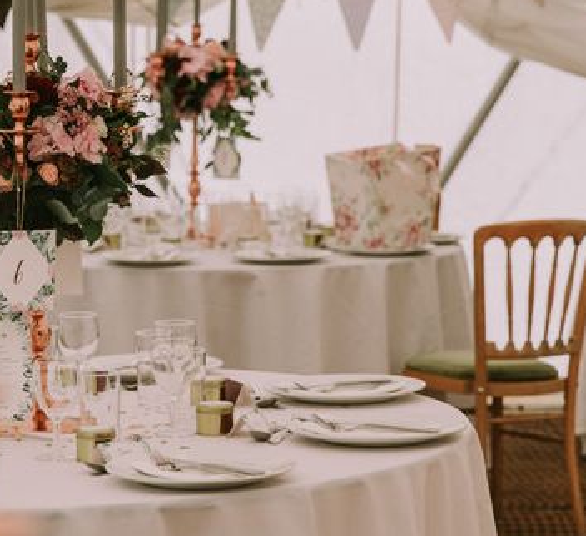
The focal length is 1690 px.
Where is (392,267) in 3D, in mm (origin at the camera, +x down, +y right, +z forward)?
(-3, 323, 5511)

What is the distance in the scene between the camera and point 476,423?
546 cm

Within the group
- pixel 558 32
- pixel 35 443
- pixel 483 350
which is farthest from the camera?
pixel 558 32

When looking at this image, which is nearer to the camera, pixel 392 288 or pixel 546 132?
pixel 392 288

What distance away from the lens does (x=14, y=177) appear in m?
2.71

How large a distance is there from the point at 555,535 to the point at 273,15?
4.02 metres

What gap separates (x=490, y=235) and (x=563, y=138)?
4540 mm

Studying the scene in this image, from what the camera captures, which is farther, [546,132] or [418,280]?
[546,132]

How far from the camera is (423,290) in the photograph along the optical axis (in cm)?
562

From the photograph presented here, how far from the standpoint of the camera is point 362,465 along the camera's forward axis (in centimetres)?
243

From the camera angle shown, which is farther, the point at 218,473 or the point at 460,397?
the point at 460,397

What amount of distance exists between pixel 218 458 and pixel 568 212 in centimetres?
736

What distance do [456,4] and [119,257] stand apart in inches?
142

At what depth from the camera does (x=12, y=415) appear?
106 inches

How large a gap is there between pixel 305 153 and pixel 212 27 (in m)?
0.90

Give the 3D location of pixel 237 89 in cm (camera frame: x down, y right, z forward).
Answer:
(-61, -19, 575)

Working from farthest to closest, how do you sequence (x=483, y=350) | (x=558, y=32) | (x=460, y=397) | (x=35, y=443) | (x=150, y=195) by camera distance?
(x=558, y=32)
(x=460, y=397)
(x=483, y=350)
(x=150, y=195)
(x=35, y=443)

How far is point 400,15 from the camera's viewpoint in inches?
351

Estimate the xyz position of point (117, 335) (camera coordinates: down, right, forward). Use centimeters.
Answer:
(21, -54, 521)

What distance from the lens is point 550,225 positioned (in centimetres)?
520

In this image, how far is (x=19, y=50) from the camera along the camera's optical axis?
2483 millimetres

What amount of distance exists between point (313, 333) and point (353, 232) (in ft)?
1.67

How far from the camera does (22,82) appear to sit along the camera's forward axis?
2551mm
